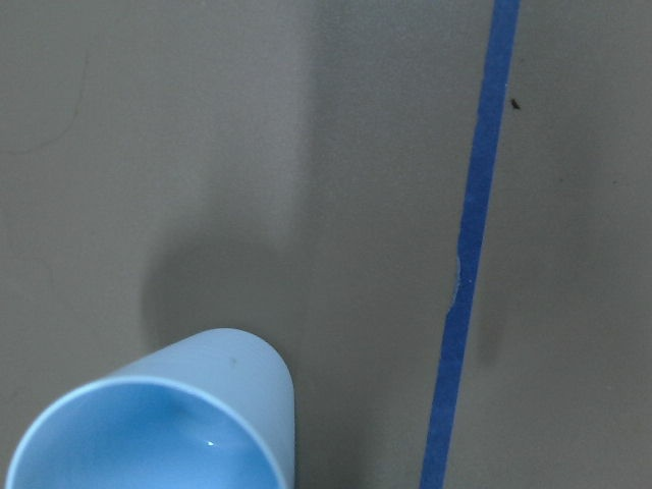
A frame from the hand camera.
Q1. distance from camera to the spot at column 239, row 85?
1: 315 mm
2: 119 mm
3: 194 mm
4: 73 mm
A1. 3

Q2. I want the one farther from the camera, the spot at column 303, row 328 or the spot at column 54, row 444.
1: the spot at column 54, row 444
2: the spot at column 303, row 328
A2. 2

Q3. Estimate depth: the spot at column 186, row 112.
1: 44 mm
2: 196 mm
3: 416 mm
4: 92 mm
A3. 2

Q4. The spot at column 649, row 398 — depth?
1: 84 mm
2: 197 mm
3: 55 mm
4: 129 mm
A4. 2

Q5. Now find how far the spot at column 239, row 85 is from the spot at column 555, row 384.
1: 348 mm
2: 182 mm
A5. 2

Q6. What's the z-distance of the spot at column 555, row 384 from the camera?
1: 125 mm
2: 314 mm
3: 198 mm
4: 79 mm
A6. 3

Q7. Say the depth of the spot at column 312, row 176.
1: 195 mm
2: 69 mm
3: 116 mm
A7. 1

